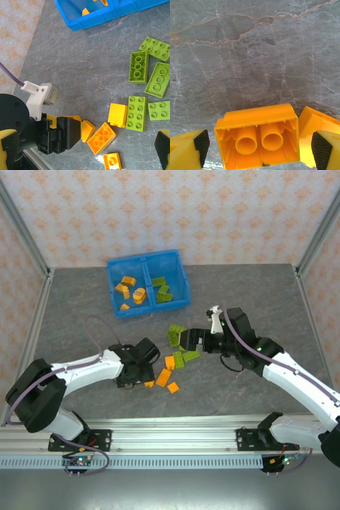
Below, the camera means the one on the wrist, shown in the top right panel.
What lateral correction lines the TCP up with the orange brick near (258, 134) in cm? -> 0.1 centimeters left
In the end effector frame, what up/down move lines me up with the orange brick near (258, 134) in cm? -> 0.4 centimeters up
